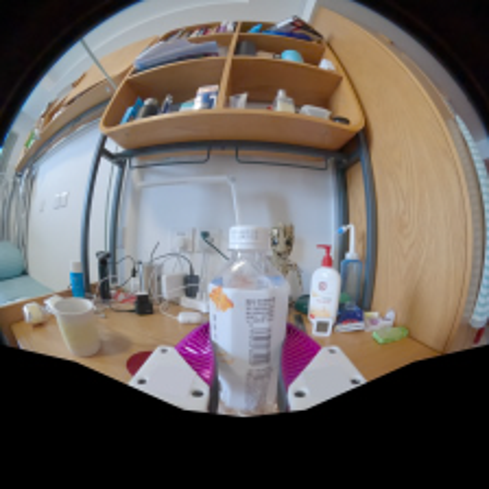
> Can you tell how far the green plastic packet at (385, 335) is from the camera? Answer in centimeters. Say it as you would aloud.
twenty-eight centimetres
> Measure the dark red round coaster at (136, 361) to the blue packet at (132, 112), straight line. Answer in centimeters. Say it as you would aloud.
sixty-six centimetres
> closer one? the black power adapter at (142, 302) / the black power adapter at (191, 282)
the black power adapter at (142, 302)
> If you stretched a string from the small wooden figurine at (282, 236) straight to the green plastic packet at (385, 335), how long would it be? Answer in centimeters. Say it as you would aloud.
thirty-six centimetres
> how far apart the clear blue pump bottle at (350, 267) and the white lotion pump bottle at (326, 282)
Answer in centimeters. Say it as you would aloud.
fourteen centimetres
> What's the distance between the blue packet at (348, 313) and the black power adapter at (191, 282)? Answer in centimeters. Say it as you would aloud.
forty-five centimetres
